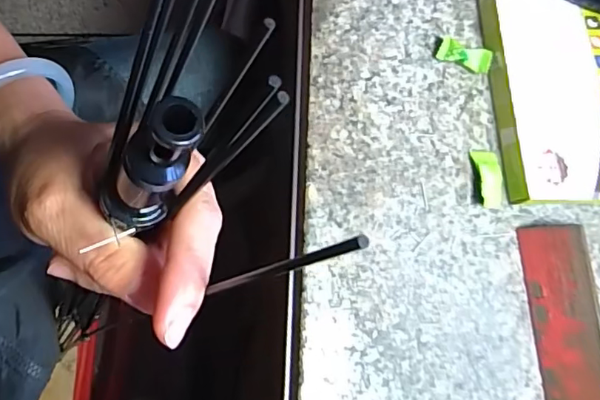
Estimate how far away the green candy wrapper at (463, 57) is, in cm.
37.2
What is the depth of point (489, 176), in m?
0.35
